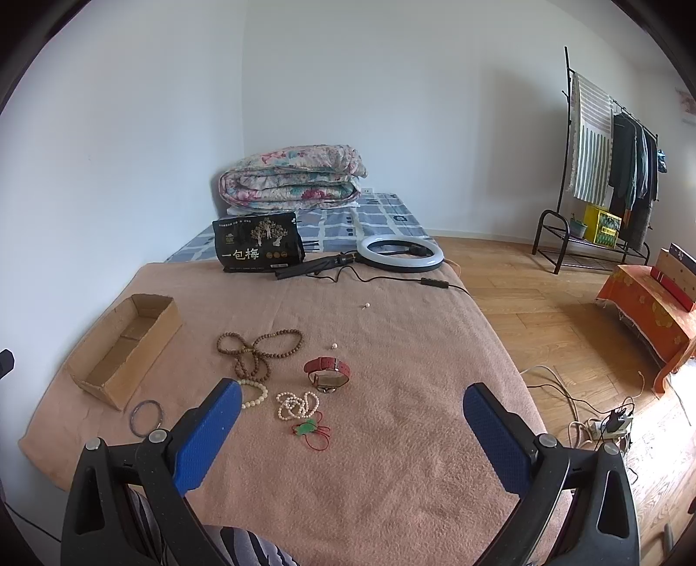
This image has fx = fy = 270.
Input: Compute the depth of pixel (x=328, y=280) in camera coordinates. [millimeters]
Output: 647
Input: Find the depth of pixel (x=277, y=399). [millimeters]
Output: 356
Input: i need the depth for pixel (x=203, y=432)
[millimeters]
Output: 74
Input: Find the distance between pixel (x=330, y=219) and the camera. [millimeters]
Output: 1131
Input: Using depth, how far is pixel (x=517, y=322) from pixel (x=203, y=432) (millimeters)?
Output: 1229
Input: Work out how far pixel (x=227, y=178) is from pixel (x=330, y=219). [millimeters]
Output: 585
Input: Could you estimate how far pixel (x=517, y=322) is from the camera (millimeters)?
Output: 1015
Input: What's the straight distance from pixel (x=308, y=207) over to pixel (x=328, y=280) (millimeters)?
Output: 774
